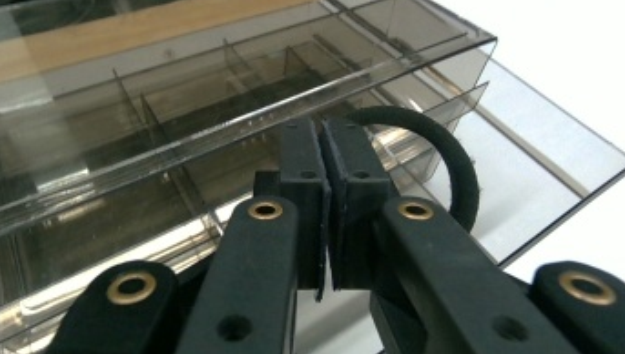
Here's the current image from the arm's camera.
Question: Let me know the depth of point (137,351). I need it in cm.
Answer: 5.0 centimetres

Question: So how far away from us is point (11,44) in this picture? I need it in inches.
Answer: 7.3 inches

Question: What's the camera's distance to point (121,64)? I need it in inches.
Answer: 8.7 inches

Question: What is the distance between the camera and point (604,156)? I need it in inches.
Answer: 6.3 inches

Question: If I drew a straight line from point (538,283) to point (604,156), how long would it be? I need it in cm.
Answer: 12.6 centimetres

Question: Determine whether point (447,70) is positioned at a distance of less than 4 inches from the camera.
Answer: no

